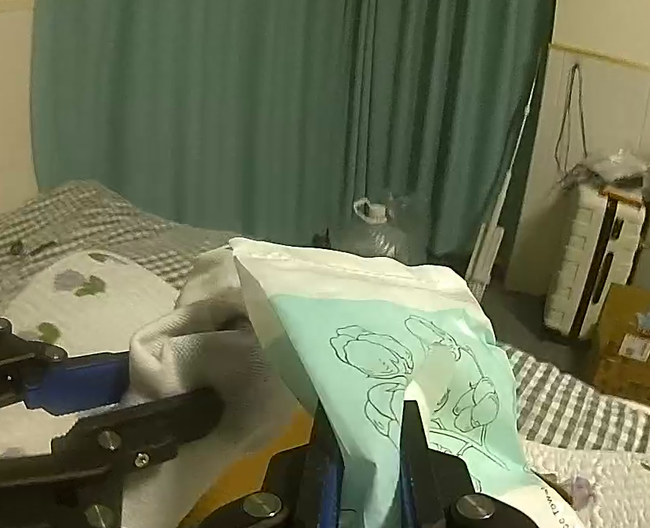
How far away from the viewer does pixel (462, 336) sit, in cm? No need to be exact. 14 centimetres
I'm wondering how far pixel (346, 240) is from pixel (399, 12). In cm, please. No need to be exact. 117 centimetres
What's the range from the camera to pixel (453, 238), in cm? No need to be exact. 233 centimetres
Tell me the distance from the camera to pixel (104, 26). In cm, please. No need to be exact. 109 centimetres
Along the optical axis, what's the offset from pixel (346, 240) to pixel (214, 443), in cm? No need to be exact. -166 centimetres
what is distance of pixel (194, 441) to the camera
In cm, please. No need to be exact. 14 centimetres
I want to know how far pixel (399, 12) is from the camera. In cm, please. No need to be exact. 207 centimetres
